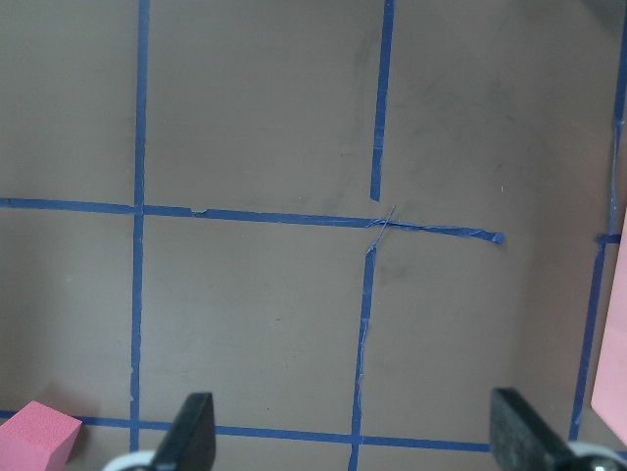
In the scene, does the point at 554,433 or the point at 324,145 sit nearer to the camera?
the point at 554,433

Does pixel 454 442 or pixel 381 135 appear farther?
pixel 454 442

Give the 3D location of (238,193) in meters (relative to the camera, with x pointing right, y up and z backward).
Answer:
(-0.078, 0.045, -0.466)

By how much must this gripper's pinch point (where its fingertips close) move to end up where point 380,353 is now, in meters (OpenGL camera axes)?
(0.057, -0.065, -0.320)

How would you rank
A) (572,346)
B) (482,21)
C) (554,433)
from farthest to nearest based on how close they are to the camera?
(572,346)
(482,21)
(554,433)

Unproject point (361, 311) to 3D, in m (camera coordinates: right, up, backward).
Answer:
(0.048, -0.078, -0.476)

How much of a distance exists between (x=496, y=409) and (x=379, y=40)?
15.46 inches

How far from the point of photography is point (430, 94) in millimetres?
451

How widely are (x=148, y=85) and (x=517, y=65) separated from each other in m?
0.37

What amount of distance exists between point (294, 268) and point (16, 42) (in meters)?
0.36

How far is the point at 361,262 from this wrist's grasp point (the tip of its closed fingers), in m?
0.31

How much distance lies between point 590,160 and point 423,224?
17.7cm

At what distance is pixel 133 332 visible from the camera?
19.04 inches

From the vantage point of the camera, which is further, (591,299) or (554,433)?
(591,299)

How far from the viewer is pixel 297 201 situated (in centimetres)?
46.6

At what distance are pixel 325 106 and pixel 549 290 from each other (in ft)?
0.97

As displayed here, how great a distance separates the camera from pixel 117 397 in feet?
1.61

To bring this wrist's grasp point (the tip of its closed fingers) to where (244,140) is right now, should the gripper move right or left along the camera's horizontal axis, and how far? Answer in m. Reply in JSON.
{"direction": "left", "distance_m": 0.084}

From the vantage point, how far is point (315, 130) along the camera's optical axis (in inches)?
18.02

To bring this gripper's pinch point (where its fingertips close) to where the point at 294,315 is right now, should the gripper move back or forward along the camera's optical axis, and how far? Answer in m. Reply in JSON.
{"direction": "forward", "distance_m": 0.318}

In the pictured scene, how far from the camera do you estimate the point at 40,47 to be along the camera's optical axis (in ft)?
1.50

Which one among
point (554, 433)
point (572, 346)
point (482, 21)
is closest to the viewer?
point (554, 433)

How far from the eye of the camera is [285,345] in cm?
48.2

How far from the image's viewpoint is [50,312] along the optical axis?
484mm

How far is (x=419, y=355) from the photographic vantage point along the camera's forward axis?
1.573 ft

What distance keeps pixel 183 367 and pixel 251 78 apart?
0.31 meters

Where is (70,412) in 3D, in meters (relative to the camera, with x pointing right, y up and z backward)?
(-0.267, -0.191, -0.495)
